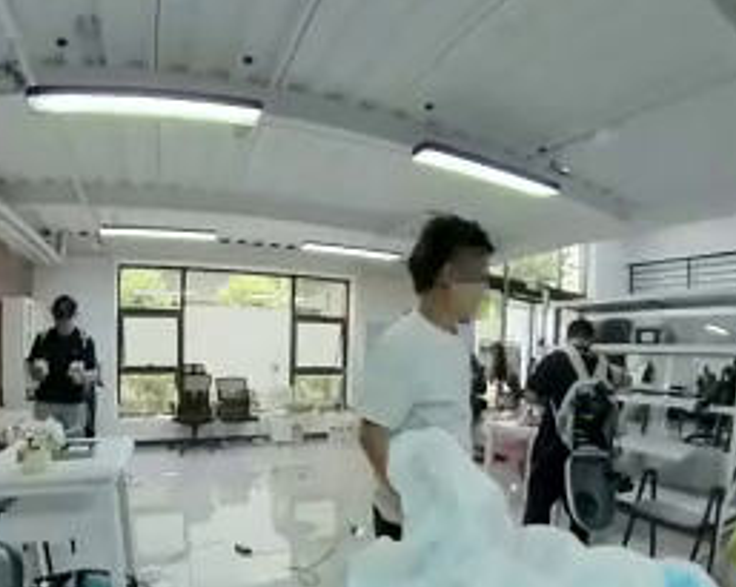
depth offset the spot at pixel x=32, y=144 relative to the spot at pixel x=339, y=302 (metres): -2.66
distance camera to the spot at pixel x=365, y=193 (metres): 4.32
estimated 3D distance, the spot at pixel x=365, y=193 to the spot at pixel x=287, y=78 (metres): 1.78
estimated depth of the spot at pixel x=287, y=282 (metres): 5.47
